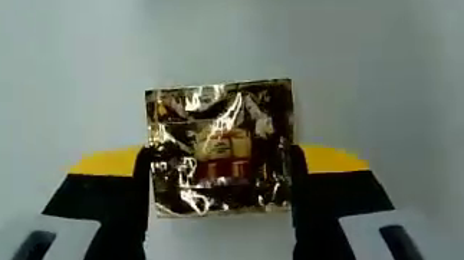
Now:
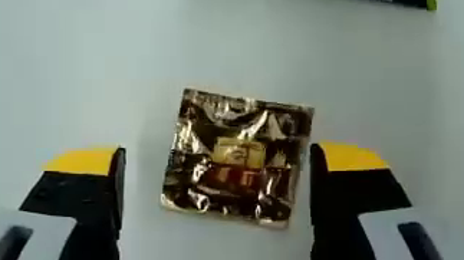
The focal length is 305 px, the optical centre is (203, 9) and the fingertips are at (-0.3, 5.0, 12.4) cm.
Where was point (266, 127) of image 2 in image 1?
[244, 110]
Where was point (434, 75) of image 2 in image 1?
[418, 20]
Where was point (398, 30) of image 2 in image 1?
out of view
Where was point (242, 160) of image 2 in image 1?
[227, 151]
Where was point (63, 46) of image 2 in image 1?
[38, 79]
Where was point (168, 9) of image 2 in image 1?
[124, 17]
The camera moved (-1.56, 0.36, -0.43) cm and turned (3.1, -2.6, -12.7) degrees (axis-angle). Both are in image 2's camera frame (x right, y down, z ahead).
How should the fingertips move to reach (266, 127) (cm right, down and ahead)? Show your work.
Match in image 1: (244, 110)
Lens distortion: too large to triangulate
Depth by eye ≈ 13.6 cm
Right of the camera ≈ 3.0 cm
Down from the camera ≈ 5.6 cm
Offset = (right, down, depth) − fingertips = (3.0, 5.6, 13.6) − (-0.3, 5.0, 12.4) = (3.3, 0.6, 1.2) cm
Between the fingers? maybe
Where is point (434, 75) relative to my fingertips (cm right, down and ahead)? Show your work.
Match in image 1: (418, 20)
Lens distortion: too large to triangulate
Depth by eye ≈ 13.7 cm
Right of the camera ≈ 13.5 cm
Down from the camera ≈ 3.8 cm
Offset = (right, down, depth) − fingertips = (13.5, 3.8, 13.7) − (-0.3, 5.0, 12.4) = (13.8, -1.2, 1.3) cm
Between the fingers? no
